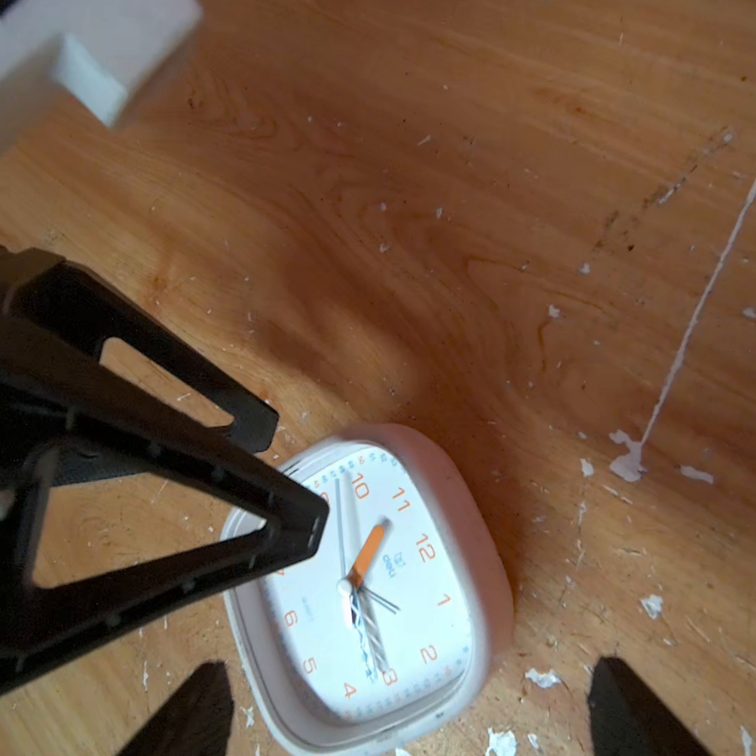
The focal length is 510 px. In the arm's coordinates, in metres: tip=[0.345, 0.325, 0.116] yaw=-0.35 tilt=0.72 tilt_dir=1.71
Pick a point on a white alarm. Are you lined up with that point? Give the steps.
White alarm: at (375, 632)
Going straight down, the gripper lands at: (519, 596)
Error right in the image ≈ -0.055 m
Error up in the image ≈ -0.016 m
Image right, in the arm's axes = (cos(yaw), sin(yaw)) = (cos(-0.35), sin(-0.35)) = (0.939, -0.343)
Image up, in the arm's axes = (-sin(yaw), cos(yaw)) = (0.343, 0.939)
Move = error right * image right + error up * image up = -0.055 * (0.939, -0.343) + (-0.016) * (0.343, 0.939) = (-0.057, 0.004) m
Goal = tip + move = (0.345, 0.325) + (-0.057, 0.004) = (0.288, 0.329) m
Length of the move = sqrt((-0.057)^2 + 0.004^2) = 0.057 m
Lined up (within 0.02 m)? 0.057 >= 0.02, so no
